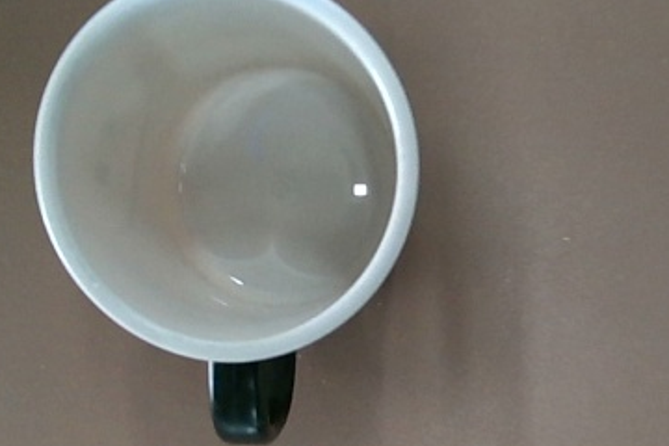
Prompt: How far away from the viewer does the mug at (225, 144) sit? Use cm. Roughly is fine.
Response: 26 cm

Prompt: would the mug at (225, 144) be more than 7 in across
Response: no

